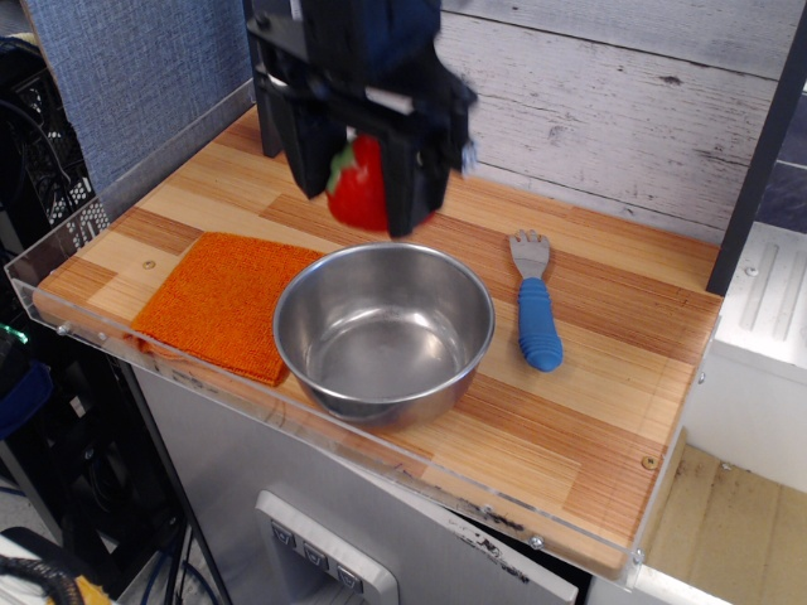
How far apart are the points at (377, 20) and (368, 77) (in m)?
0.019
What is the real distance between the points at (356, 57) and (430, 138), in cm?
3.7
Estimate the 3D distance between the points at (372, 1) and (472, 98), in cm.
4.5
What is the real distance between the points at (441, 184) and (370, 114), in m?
0.041
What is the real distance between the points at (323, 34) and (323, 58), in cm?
1.0
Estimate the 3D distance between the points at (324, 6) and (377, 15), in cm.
1.8
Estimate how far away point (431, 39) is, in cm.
27.8
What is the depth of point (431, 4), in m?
0.274
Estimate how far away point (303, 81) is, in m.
0.298
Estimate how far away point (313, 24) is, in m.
0.261
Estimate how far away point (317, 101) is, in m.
0.297
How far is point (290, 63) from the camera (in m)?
0.295
